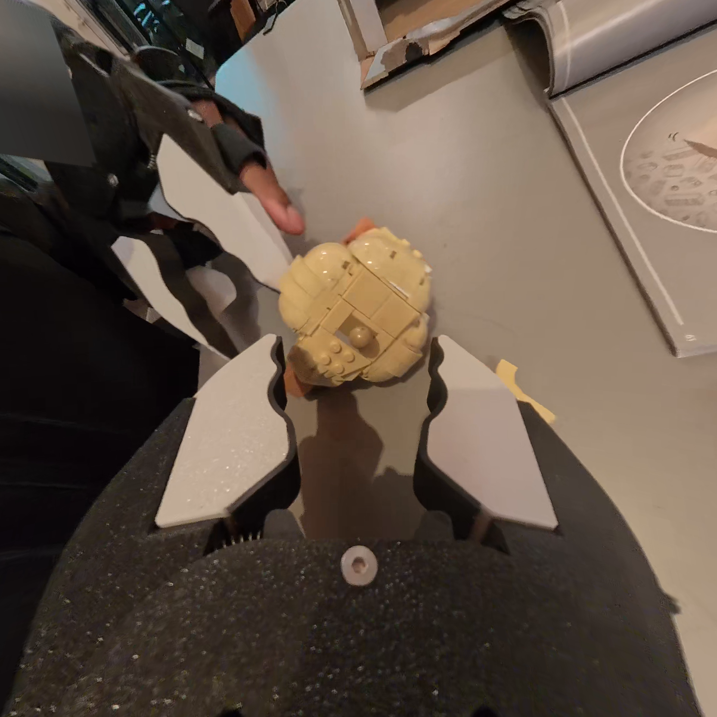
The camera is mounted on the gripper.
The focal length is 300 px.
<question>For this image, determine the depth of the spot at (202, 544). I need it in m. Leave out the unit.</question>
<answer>0.055</answer>
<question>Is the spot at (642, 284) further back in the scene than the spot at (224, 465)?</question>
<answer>Yes</answer>
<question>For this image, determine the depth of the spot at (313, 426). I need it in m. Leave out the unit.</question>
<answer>0.192</answer>
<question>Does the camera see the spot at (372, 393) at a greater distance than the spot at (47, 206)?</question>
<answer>No</answer>
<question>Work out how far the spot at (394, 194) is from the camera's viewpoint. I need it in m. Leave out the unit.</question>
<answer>0.237</answer>
